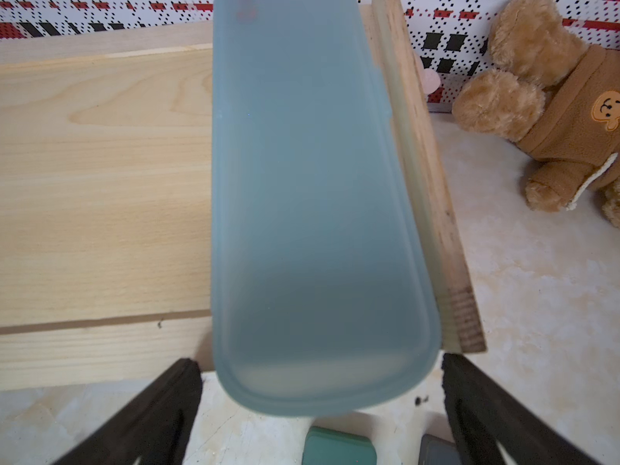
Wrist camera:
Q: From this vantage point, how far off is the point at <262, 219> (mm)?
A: roughly 106 millimeters
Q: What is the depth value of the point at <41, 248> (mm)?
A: roughly 129 millimeters
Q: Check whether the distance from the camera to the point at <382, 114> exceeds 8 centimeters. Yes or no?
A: yes
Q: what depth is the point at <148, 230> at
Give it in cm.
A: roughly 13 centimeters
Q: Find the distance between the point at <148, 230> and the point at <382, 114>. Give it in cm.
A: roughly 12 centimeters
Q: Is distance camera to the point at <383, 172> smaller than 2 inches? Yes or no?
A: no
